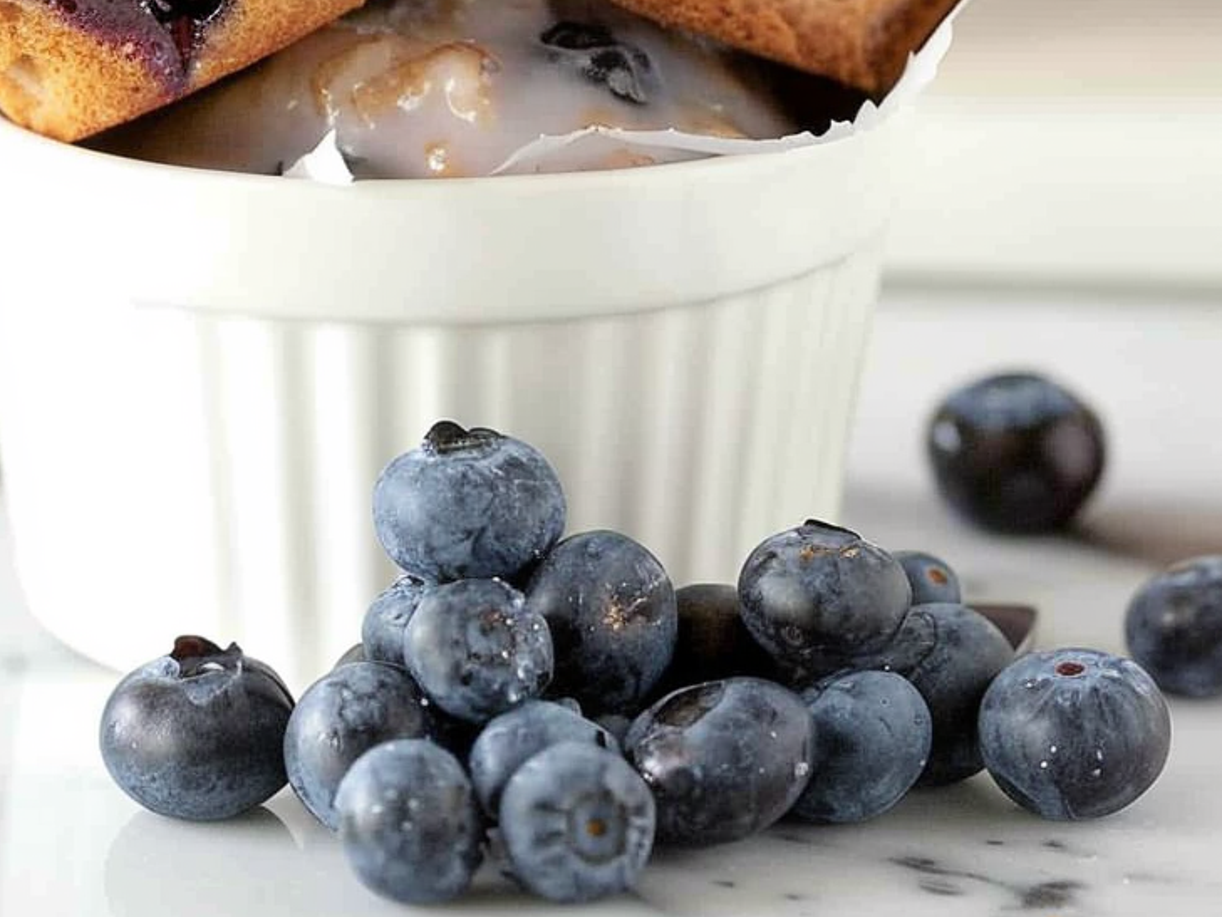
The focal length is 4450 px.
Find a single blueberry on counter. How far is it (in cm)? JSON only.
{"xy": [198, 733], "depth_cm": 36.7}
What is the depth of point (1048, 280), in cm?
50.2
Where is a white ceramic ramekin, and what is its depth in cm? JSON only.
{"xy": [381, 336], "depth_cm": 38.5}
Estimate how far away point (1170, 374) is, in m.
0.478
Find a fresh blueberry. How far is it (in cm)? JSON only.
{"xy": [1075, 733], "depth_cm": 36.9}
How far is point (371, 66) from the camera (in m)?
0.392
